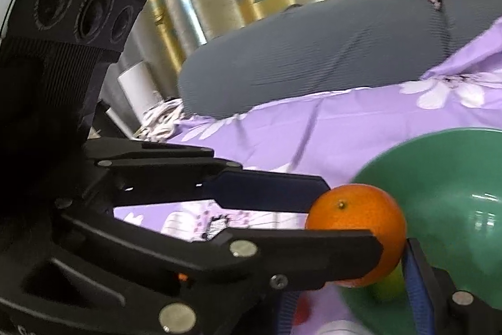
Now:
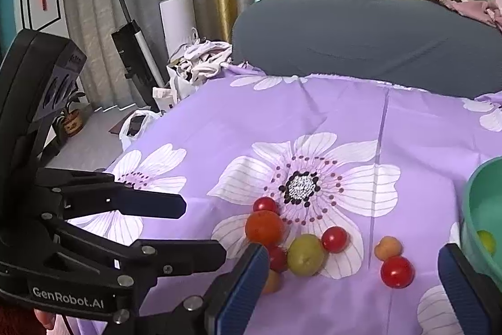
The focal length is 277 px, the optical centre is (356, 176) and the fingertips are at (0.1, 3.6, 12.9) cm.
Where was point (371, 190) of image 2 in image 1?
[273, 220]
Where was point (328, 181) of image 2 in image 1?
[237, 220]
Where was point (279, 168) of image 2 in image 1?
[200, 217]
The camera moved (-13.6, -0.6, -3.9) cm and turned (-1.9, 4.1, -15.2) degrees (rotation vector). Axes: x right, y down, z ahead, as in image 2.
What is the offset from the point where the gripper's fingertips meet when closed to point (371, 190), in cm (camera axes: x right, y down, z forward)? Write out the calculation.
Match in image 1: (273, 220)
Lens distortion: small
Corrected for the turn = (273, 220) rotated by (1.9, -4.1, 15.2) degrees = (244, 185)
Shift in x = 244 − 371 = -127 px
Pixels from centre = 244 − 356 = -112 px
Depth = (focal length × move right − pixels from centre × move ahead) ÷ shift = (277 × (-13.6) − (-112) × (-3.9)) ÷ (-127) = (-3767.2 − 436.8) ÷ (-127) = -4204 ÷ (-127) = 33.1 cm
Right of the camera = (x − centre x) × depth ÷ focal length = (371 − 356) × 33.1 ÷ 277 = 1.8 cm
Down from the camera = (y − centre y) × depth ÷ focal length = (190 − 176) × 33.1 ÷ 277 = 1.7 cm
From the fingertips = (right, down, depth) − fingertips = (1.8, 1.7, 33.1) − (0.1, 3.6, 12.9) = (1.7, -1.9, 20.2) cm
Between the fingers? no
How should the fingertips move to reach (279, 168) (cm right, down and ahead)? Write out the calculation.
Match in image 1: (200, 217)
Lens distortion: too large to triangulate
Estimated depth ≈ 34.9 cm
Right of the camera ≈ -10.0 cm
Down from the camera ≈ -1.0 cm
From the fingertips = (right, down, depth) − fingertips = (-10.0, -1.0, 34.9) − (0.1, 3.6, 12.9) = (-10.1, -4.6, 22.0) cm
Between the fingers? no
